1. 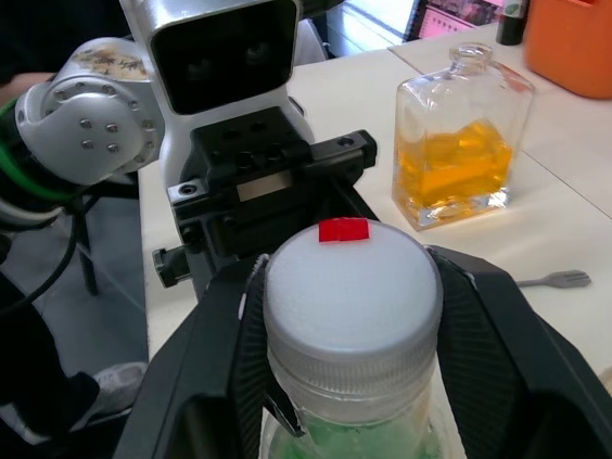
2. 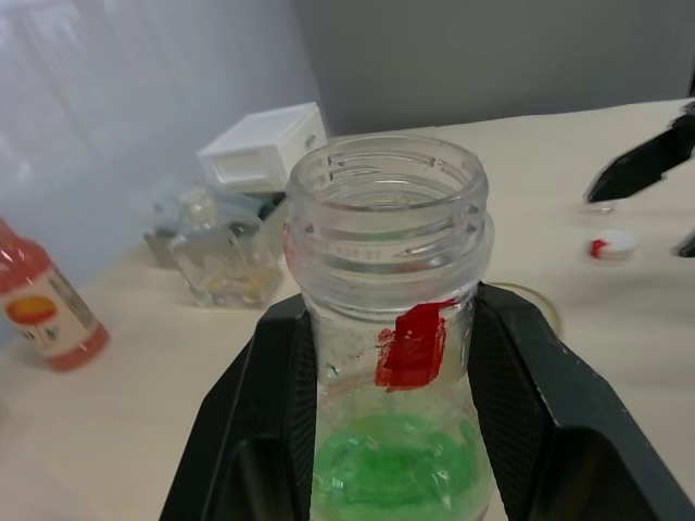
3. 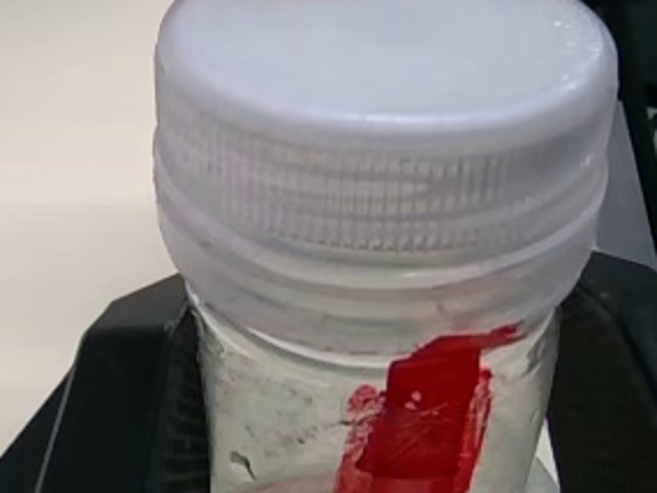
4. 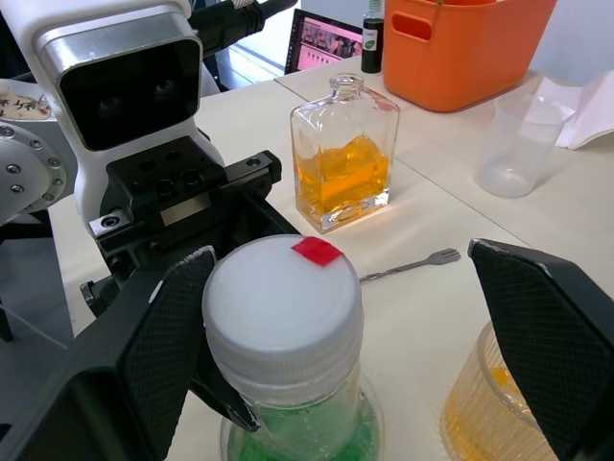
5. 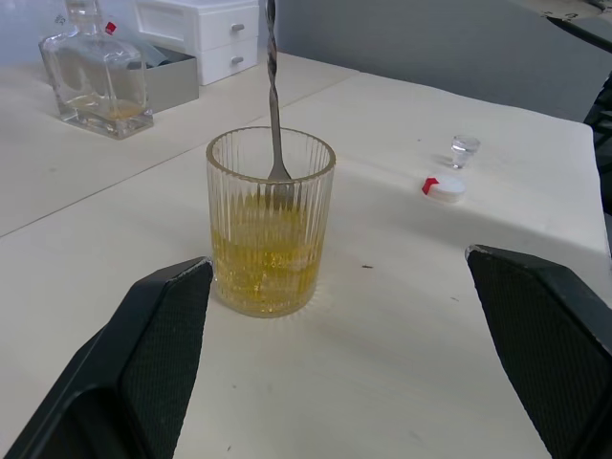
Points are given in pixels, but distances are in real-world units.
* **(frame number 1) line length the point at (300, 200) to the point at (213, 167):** 34 mm
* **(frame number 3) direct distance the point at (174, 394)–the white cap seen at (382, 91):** 29 mm
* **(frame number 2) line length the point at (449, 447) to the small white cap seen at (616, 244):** 376 mm
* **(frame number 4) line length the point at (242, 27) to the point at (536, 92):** 618 mm
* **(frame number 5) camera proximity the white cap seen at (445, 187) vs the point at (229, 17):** the white cap seen at (445, 187)
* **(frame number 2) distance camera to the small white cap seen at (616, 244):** 391 mm
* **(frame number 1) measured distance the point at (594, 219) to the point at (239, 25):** 375 mm
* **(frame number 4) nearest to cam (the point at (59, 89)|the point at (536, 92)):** the point at (59, 89)
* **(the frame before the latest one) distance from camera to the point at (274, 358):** 76 mm
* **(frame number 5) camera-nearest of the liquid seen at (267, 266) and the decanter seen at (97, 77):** the liquid
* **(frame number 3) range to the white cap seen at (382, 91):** 61 mm
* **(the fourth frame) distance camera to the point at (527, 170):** 424 mm
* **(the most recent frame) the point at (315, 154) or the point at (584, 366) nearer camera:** the point at (584, 366)
